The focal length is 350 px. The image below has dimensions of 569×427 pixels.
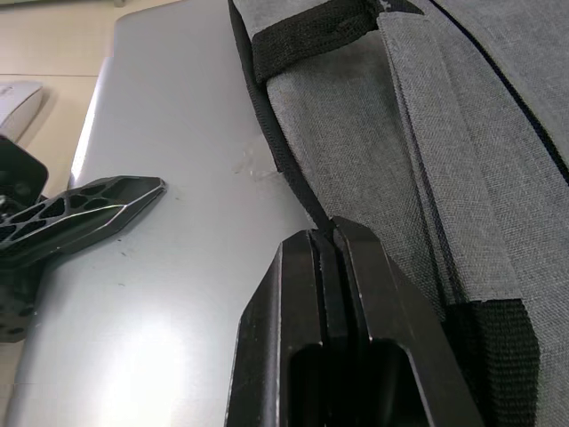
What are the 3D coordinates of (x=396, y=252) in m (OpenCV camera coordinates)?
(0.030, 0.011, 0.093)

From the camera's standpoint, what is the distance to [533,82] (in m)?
0.123

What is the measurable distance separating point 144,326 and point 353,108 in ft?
0.349

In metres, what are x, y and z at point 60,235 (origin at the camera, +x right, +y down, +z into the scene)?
(-0.088, 0.009, 0.137)

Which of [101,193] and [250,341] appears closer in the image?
[250,341]

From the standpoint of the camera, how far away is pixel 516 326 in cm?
7.6

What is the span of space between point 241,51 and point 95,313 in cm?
11.7

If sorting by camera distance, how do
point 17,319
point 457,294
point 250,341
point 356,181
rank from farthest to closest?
point 17,319 > point 356,181 > point 457,294 > point 250,341

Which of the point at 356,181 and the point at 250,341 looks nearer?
the point at 250,341

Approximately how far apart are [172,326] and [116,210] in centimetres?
5.5

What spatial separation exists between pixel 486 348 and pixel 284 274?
1.88 inches

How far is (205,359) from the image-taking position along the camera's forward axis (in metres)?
0.113

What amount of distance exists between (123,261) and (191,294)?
0.122 feet

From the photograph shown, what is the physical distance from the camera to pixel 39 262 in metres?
0.146

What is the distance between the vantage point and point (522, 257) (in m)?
0.093

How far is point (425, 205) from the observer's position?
95 mm

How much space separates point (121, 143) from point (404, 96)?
14.2 cm

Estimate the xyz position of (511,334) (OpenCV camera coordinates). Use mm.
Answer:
(50, 27, 75)

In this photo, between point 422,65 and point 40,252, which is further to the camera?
point 40,252

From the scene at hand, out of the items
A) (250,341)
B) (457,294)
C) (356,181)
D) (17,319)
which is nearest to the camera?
(250,341)

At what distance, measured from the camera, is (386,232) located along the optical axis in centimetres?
9.7

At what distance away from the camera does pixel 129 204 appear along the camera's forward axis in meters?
0.146

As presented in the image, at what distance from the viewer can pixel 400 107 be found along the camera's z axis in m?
0.107
